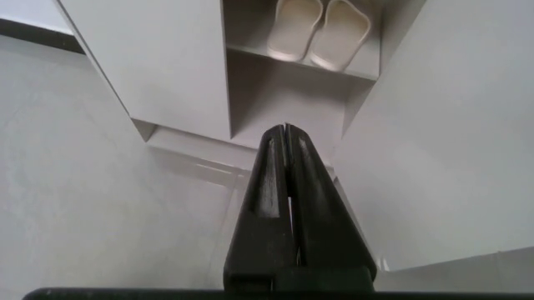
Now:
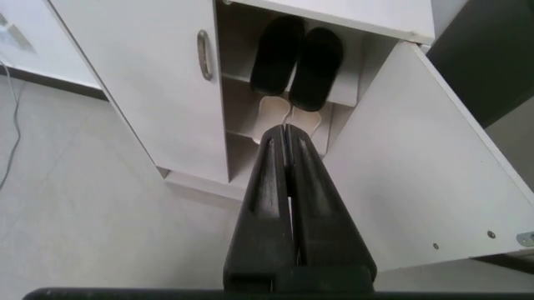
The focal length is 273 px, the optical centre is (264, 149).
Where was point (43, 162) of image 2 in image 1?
out of view
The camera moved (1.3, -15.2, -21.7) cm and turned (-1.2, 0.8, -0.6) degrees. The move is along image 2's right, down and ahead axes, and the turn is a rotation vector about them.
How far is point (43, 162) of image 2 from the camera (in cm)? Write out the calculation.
In image 1: out of view, so can't triangulate
Estimated depth ≈ 101.9 cm
